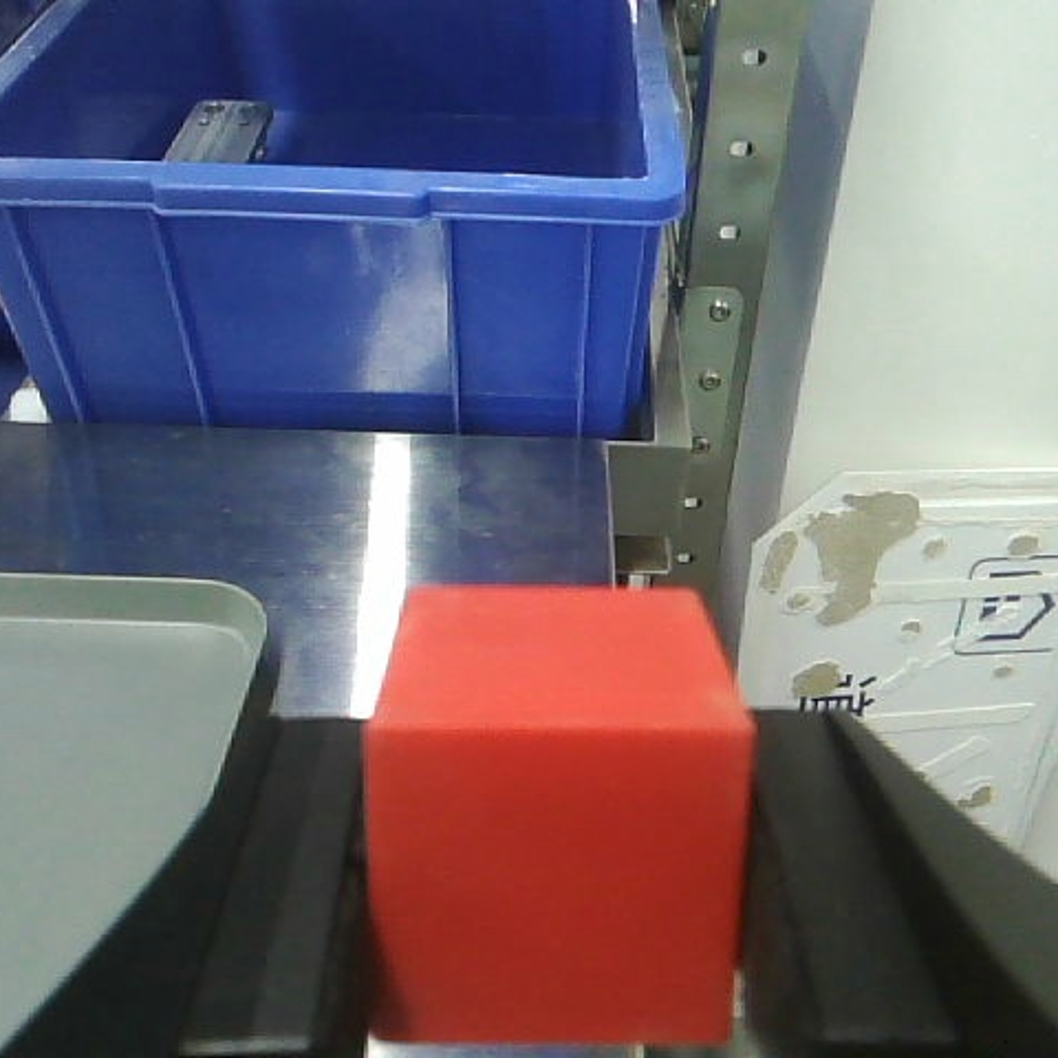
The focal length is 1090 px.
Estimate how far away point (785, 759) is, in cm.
9.8
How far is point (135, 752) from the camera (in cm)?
38.0
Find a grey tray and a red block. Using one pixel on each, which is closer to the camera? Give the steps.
Grey tray: at (42, 721), depth ≈ 38.9 cm
Red block: at (560, 743), depth ≈ 8.6 cm
Compare the depths: 8.6 < 38.9
Answer: red block
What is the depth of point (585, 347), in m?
0.544
